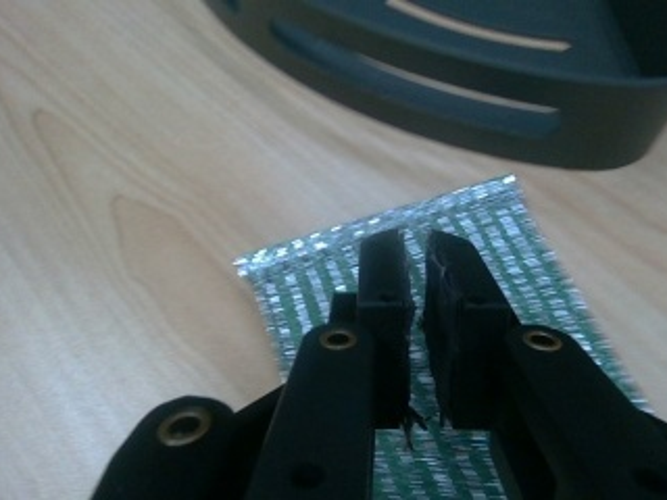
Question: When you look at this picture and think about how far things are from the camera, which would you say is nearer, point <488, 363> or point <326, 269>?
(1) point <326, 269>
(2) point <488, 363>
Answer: 2

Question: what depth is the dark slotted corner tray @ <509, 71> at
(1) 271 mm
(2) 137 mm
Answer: 2

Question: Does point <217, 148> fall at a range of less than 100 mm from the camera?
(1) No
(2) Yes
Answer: 1

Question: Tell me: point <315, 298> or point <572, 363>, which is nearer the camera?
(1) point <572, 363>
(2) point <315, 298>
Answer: 1

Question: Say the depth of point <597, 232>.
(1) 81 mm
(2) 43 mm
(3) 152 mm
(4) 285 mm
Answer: 3

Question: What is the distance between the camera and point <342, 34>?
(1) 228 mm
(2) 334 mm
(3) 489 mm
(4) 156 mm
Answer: 4

